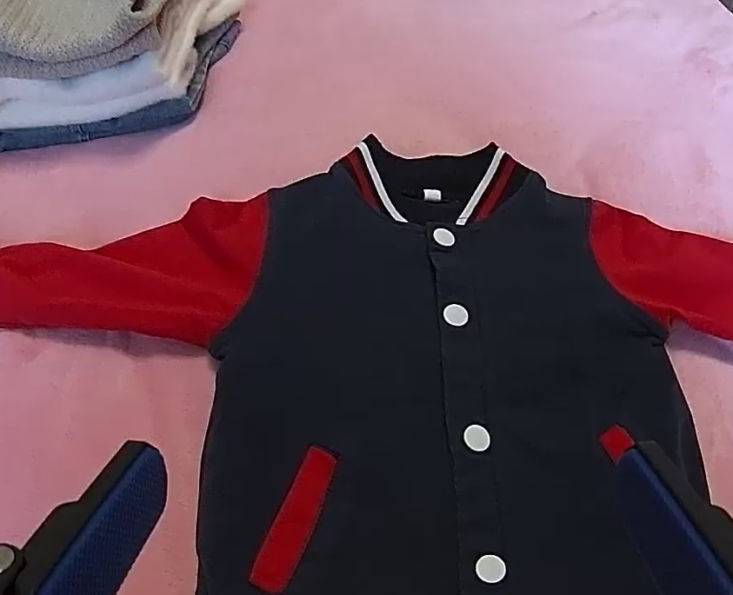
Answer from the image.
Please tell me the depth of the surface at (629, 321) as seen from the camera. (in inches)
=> 13.4 inches
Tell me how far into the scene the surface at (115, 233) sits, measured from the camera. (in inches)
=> 16.0 inches
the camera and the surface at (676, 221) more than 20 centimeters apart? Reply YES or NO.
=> YES
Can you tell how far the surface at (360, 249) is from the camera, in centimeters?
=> 37.3 centimeters
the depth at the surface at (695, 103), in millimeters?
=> 518 millimeters
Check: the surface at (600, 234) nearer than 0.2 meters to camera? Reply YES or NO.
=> NO
